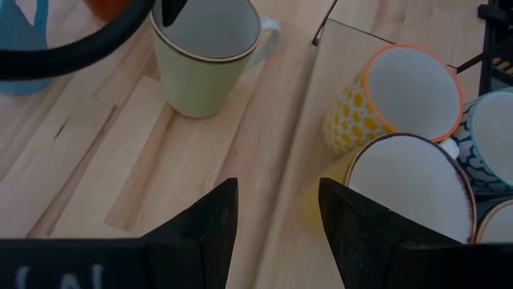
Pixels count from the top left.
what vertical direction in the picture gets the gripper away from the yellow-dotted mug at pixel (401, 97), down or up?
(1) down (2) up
1
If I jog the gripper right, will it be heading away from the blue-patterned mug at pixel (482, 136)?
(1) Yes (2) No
2
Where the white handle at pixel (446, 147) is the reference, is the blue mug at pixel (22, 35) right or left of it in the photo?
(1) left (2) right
1
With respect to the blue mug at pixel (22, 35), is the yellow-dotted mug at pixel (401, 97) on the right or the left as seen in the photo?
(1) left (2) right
2
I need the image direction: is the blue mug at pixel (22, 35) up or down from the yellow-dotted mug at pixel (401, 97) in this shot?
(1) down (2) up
2
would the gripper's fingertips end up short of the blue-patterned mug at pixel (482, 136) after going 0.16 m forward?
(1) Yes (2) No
2
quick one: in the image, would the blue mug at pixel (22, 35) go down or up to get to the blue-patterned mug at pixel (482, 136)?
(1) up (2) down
2
